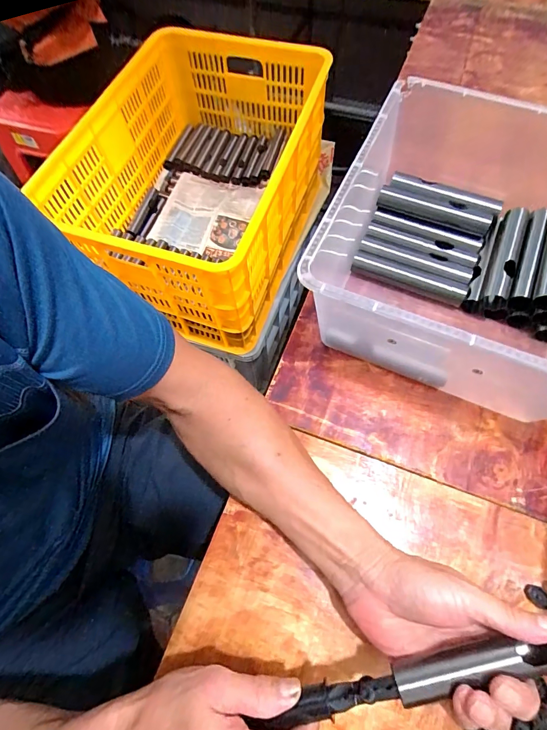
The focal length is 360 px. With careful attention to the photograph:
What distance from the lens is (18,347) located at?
0.801 ft

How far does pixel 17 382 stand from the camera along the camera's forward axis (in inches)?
10.25

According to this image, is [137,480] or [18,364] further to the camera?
[137,480]

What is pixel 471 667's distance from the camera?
0.819 ft

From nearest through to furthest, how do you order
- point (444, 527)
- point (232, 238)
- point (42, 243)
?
point (42, 243), point (444, 527), point (232, 238)

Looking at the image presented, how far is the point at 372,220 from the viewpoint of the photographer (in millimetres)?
482

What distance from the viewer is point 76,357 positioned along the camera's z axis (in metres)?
0.269

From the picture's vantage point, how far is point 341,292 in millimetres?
298

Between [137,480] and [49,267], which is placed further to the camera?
[137,480]

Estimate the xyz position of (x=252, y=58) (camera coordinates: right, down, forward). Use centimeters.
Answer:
(-4.5, -67.2, 79.9)

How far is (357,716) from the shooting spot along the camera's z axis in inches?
11.85

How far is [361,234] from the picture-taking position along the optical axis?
48.0 cm

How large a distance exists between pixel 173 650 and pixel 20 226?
0.357 metres

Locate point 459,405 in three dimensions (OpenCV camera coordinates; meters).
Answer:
(0.205, 0.045, 0.402)

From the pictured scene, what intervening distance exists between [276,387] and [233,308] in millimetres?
282

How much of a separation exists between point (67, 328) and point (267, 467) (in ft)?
0.646

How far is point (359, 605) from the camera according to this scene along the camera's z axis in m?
0.287

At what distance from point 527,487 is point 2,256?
0.480m

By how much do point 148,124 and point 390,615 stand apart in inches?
41.18

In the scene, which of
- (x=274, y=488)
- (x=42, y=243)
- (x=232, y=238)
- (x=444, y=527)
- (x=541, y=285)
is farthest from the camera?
(x=232, y=238)

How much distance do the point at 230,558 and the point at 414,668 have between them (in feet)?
0.566

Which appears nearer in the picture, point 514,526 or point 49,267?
point 49,267

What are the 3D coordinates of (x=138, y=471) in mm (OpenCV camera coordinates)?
(-168, 132, 453)
